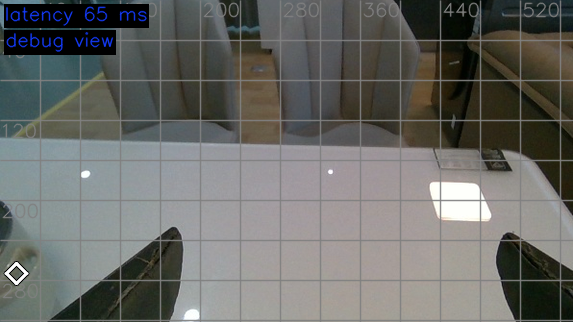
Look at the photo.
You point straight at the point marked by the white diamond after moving 30.2 centimeters left and 22.2 centimeters down.
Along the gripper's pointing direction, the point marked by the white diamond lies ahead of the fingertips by 19.5 centimeters.
